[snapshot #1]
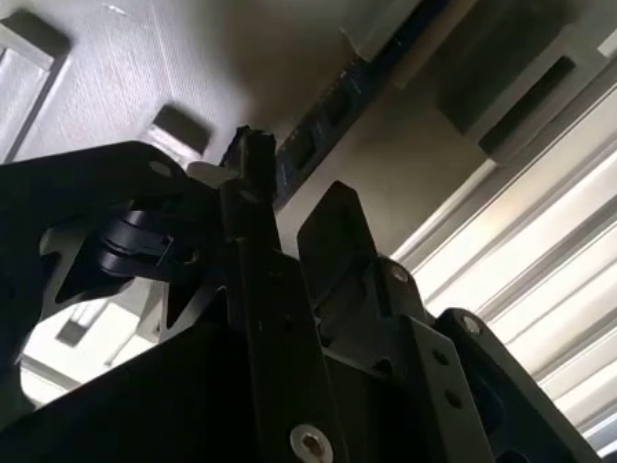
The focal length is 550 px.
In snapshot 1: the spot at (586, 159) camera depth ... 17.8 centimetres
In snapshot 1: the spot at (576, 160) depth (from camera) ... 17.8 centimetres
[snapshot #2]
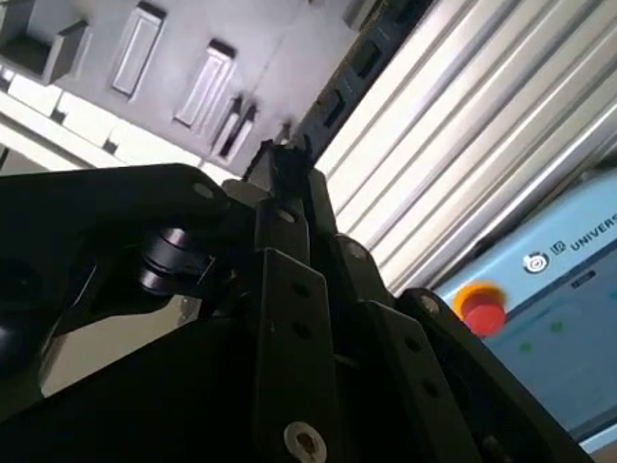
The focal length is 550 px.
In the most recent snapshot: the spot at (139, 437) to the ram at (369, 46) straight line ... 11.5 centimetres
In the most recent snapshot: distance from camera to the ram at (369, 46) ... 14.5 centimetres
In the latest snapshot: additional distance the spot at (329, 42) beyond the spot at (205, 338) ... 24.4 centimetres
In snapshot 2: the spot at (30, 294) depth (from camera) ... 6.8 centimetres
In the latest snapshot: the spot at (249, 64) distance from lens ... 33.2 centimetres
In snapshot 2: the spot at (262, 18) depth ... 31.9 centimetres
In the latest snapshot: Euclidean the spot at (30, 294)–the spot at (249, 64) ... 28.7 centimetres
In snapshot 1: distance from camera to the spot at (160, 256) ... 10.3 centimetres
